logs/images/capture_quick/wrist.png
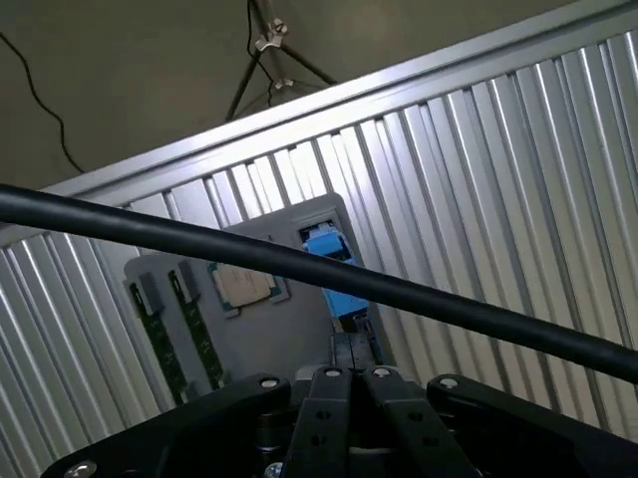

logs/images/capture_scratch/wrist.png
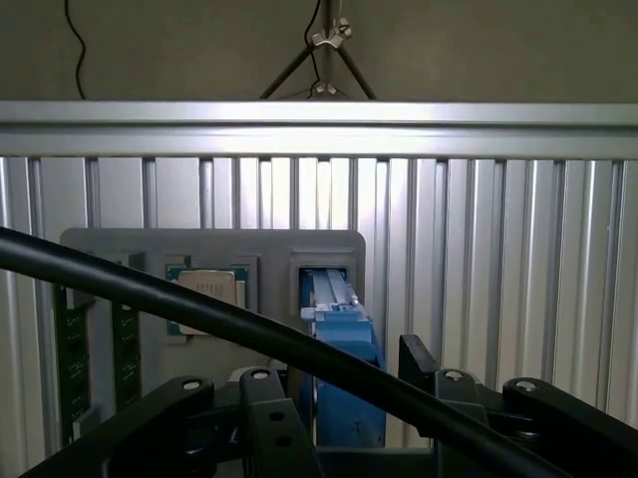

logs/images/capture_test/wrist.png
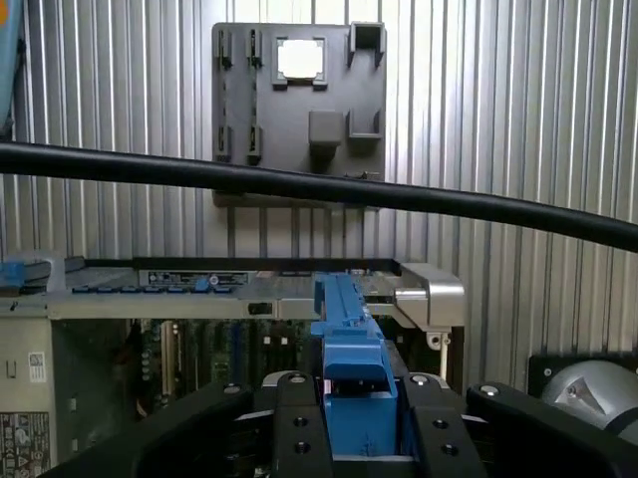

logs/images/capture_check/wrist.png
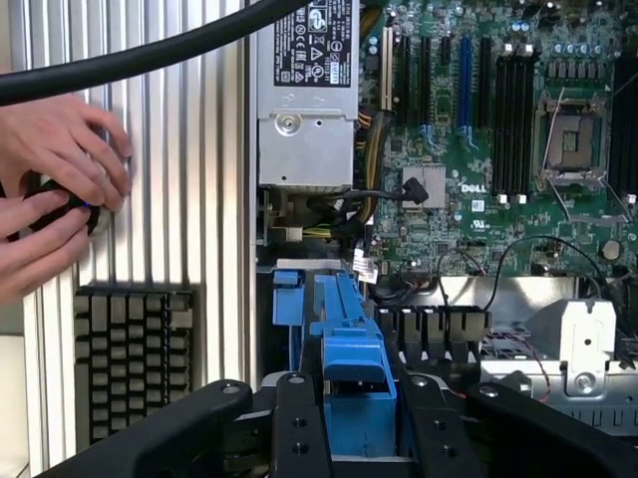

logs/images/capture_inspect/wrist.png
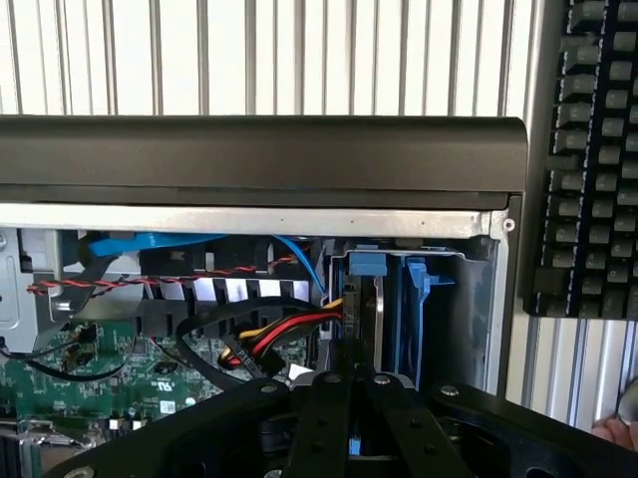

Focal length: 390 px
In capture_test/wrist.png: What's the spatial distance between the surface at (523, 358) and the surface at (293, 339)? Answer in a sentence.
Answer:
It comes to 29.7 cm.
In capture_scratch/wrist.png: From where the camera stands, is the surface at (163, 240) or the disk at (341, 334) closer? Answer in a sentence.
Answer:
I'd say the disk at (341, 334).
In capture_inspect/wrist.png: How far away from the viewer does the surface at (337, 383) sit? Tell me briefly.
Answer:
Close to 10.5 cm.
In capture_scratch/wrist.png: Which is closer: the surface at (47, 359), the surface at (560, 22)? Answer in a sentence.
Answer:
The surface at (47, 359) sits closer.
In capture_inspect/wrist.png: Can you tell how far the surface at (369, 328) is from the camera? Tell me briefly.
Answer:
Close to 18.3 cm.
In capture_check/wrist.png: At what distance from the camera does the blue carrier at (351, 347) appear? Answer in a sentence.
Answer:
I'd estimate 11.8 cm.
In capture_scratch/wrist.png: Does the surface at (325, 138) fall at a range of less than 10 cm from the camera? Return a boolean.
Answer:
false
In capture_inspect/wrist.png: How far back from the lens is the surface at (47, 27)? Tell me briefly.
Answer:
32.7 cm or so.
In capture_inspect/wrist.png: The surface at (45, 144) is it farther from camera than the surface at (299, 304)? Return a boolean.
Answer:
false
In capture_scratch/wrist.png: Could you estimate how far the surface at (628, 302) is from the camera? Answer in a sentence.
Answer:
I'd estimate 27.3 cm.
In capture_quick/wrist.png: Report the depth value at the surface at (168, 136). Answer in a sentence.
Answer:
The surface at (168, 136) sits about 117.3 cm away.
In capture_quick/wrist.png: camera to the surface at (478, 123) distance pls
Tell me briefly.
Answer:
About 34.7 cm from the camera.
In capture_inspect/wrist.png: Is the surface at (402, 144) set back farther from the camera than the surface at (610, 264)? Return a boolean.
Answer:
false
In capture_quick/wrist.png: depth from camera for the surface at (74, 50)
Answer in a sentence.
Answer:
It's roughly 116.1 cm from the lens.
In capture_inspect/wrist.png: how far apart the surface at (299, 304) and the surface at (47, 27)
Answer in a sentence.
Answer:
The distance is about 32.2 cm.
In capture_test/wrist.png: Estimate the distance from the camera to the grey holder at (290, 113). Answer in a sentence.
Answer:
Its depth is about 46.5 cm.
